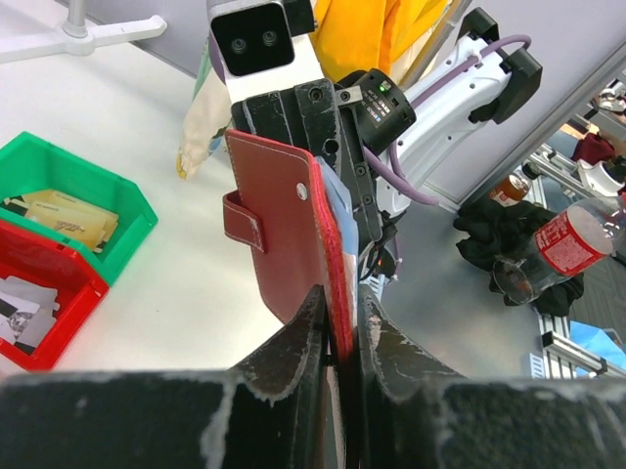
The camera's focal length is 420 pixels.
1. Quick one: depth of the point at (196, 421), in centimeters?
Roughly 3.2cm.
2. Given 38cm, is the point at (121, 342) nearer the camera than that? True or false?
False.
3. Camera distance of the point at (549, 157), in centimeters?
Estimated at 135.6cm.
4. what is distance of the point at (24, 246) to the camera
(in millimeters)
479mm, roughly.
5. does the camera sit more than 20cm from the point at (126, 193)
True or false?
True.
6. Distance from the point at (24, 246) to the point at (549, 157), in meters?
Estimated: 1.435m.
